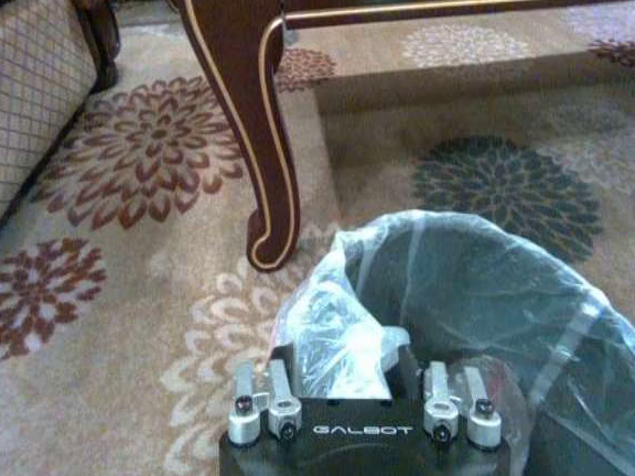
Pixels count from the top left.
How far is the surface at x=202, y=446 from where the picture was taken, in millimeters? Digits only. 469
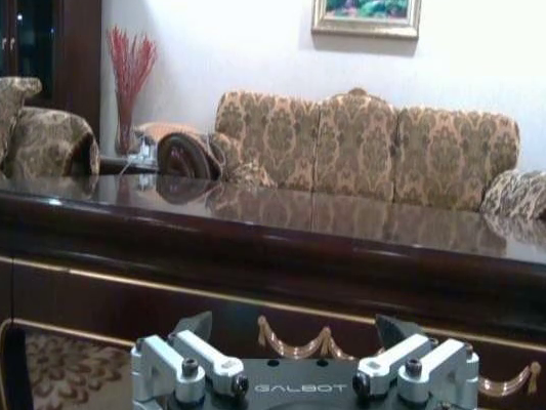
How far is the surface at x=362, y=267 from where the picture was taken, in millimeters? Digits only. 537
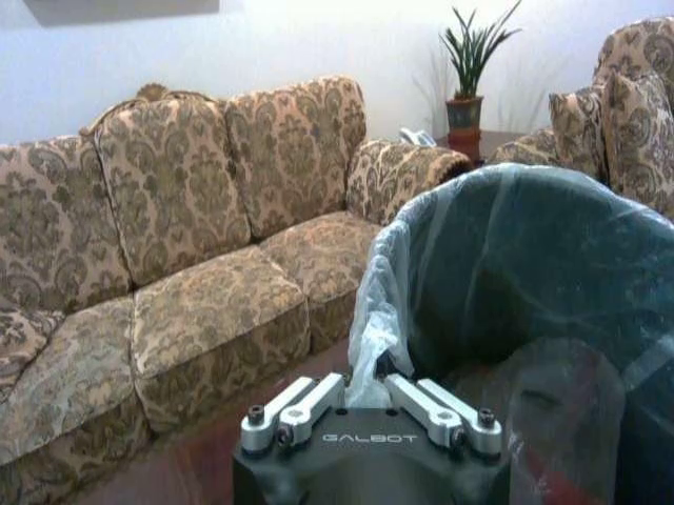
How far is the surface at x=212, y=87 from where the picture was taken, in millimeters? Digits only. 1847
